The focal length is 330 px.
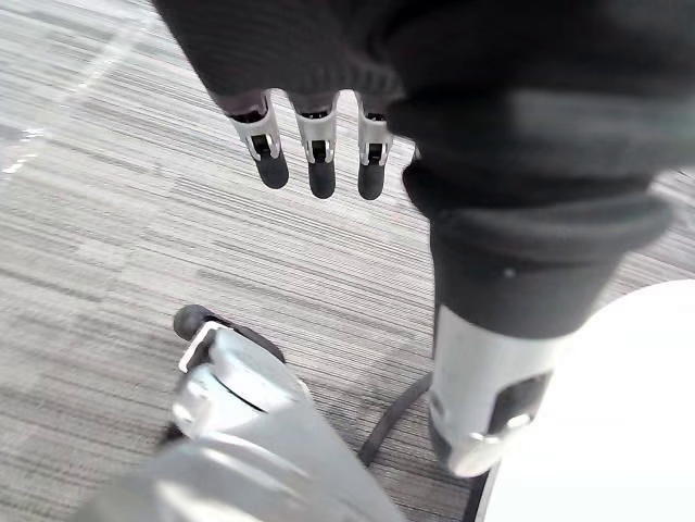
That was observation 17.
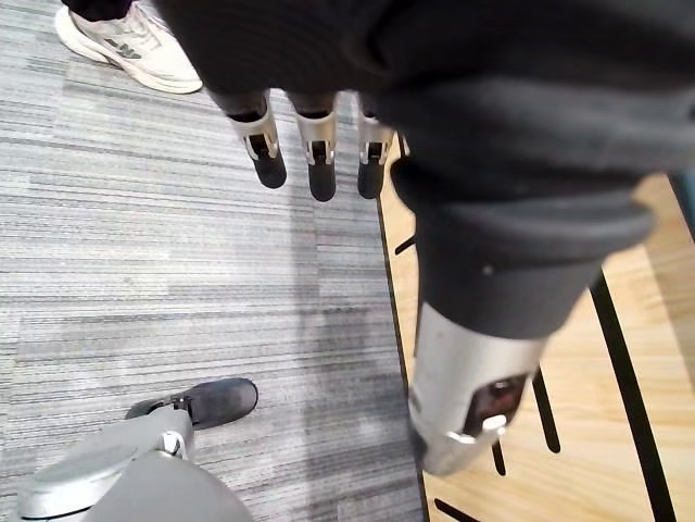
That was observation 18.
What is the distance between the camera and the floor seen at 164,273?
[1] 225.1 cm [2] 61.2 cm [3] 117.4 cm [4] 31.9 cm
[2]
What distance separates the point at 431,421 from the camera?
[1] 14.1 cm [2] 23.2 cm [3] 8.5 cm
[3]
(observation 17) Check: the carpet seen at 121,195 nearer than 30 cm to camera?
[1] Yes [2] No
[2]
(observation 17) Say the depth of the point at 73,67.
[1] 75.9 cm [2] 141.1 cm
[1]
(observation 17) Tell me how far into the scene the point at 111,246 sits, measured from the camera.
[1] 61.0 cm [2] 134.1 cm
[1]
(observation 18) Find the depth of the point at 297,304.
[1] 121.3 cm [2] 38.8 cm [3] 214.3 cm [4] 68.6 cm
[4]
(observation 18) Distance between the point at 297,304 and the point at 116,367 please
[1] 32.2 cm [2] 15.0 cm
[1]
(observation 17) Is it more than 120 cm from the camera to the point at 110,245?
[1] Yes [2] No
[2]
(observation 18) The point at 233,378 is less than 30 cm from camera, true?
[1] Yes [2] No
[2]
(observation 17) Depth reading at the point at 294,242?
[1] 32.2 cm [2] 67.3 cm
[2]
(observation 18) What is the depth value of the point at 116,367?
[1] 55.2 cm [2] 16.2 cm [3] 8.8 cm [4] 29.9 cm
[1]
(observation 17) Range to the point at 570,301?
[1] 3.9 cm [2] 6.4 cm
[2]
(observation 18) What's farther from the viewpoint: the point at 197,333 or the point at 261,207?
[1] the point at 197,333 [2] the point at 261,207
[2]
